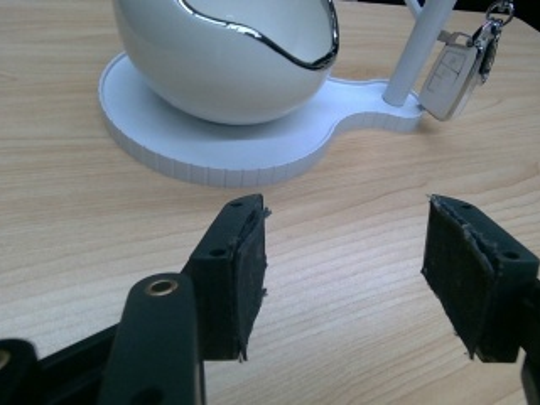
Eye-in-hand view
Q1. Give me the depth of the key fob. A rough figure will do.
A1. The depth of the key fob is 28 cm.

Q2. What is the longest measurement of the key fob? A rough figure will do.
A2. The estimated length of the key fob is 6 cm.

